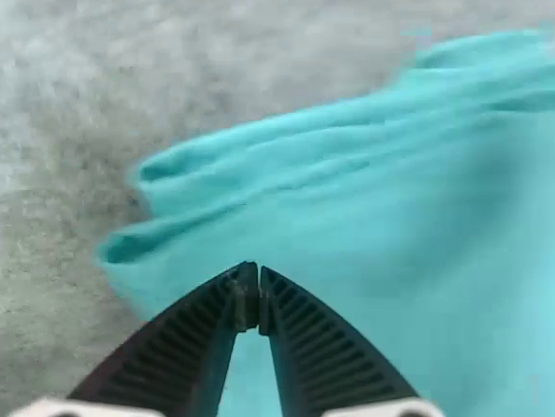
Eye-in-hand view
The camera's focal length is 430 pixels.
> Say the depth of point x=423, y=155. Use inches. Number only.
6.0
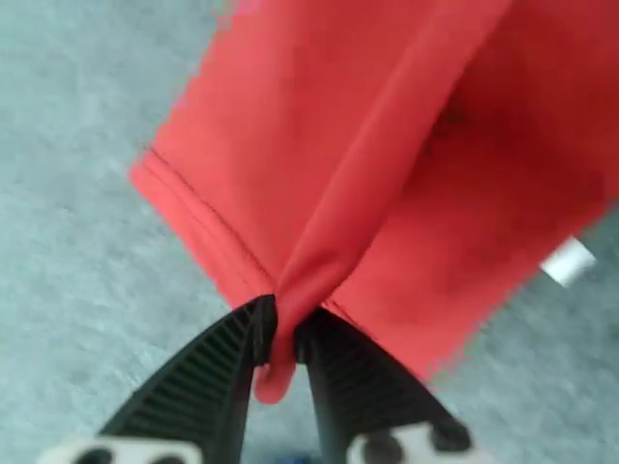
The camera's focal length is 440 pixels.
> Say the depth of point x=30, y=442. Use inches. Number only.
10.2
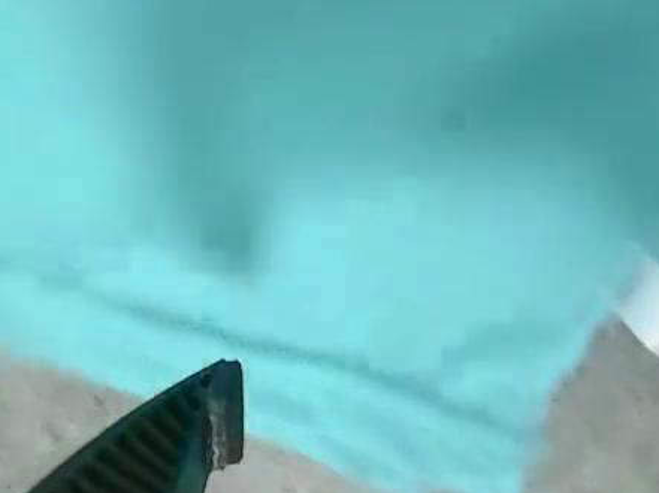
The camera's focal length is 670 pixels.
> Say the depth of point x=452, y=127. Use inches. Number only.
6.0
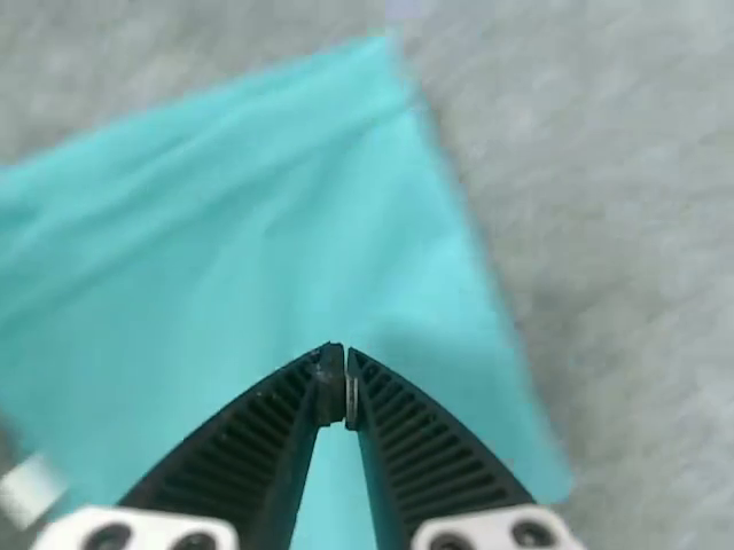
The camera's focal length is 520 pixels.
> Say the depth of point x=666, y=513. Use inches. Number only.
8.2
